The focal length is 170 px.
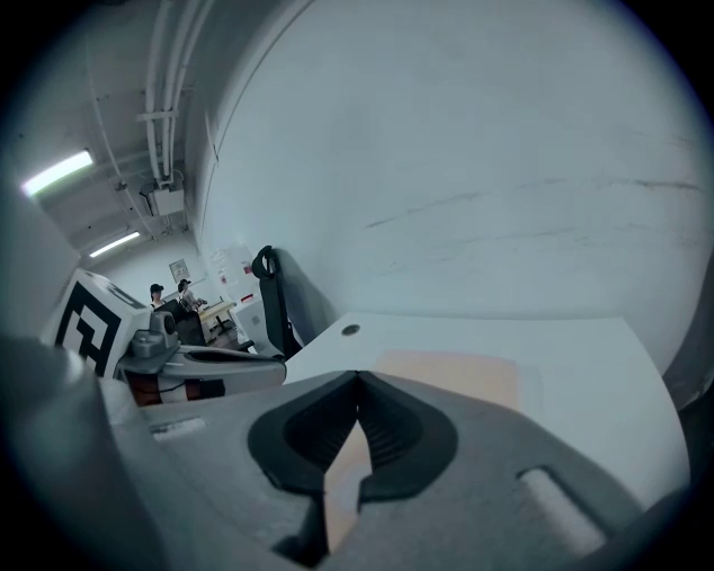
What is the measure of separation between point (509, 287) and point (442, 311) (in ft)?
0.65

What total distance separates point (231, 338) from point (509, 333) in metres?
4.14

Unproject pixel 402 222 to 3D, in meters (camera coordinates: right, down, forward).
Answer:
(0.128, -0.177, 0.449)

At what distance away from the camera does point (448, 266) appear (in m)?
0.42

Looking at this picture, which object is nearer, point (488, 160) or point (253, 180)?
point (488, 160)

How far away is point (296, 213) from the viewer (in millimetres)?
694

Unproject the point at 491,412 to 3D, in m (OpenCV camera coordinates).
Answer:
(0.051, 0.049, 0.046)

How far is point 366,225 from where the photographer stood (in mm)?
523

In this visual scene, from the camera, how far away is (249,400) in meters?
0.06

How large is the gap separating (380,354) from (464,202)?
43.3 centimetres

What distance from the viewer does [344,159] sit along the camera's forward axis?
1.520 ft

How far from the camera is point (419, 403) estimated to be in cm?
6.2

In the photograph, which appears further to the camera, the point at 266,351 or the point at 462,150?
the point at 266,351

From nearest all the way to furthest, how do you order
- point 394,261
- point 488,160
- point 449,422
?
point 449,422 → point 488,160 → point 394,261

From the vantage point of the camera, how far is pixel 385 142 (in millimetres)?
373

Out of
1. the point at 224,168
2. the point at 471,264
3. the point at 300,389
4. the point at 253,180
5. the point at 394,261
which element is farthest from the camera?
the point at 224,168

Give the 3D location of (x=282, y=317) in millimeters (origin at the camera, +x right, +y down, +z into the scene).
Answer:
(-364, 154, 780)

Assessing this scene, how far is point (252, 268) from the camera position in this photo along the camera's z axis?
3.241ft

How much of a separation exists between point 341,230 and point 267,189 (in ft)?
1.77

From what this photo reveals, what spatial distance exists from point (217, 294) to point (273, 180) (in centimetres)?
454.8

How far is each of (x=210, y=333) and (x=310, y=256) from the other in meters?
4.71

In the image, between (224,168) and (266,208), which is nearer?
(266,208)

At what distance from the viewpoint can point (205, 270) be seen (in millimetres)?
3761
